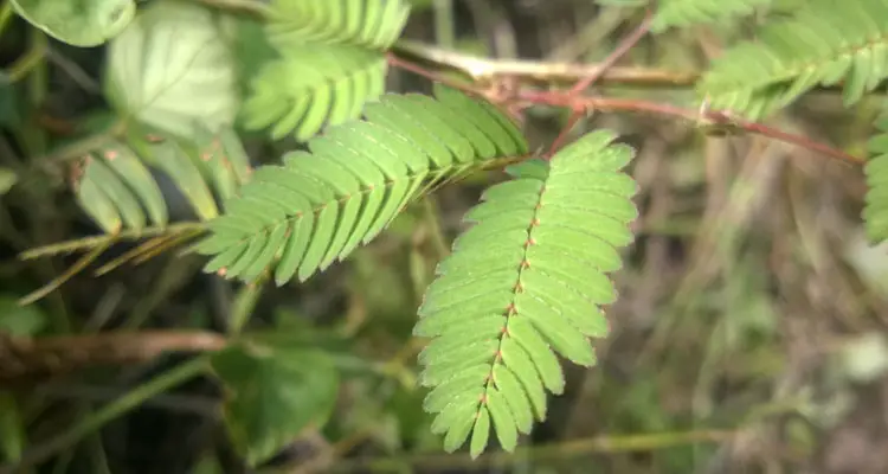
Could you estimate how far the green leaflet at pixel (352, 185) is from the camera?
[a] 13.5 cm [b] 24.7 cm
a
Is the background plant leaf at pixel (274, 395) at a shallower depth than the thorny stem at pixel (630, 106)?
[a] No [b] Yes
a
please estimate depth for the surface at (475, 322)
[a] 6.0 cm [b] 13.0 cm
b
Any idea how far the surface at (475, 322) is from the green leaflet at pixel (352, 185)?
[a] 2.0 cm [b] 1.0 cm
a
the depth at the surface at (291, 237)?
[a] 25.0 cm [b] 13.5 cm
b
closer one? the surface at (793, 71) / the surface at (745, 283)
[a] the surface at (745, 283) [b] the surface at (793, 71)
b
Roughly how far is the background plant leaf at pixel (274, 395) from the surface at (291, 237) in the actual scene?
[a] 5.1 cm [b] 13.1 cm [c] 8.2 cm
a
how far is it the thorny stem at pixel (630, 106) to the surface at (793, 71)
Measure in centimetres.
1.9 cm.
